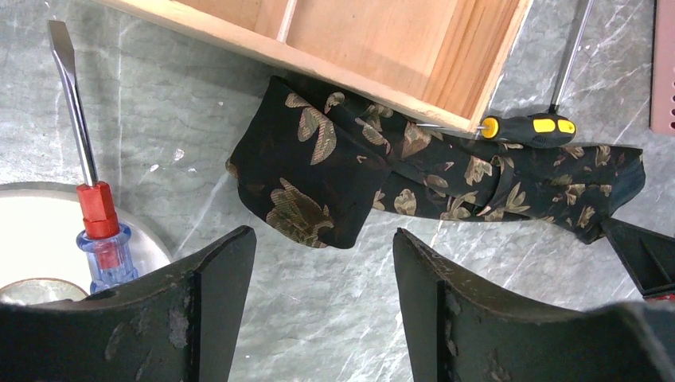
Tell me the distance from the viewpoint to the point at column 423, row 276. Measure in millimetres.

Roughly 98 millimetres.

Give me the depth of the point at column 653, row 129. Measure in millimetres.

Roughly 345 millimetres.

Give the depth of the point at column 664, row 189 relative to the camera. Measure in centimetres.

Roughly 41.4 centimetres.

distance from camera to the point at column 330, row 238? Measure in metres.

Roughly 0.156 metres.

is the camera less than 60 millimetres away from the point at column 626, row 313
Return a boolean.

True

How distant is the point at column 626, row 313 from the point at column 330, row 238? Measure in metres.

Roughly 0.126 metres.

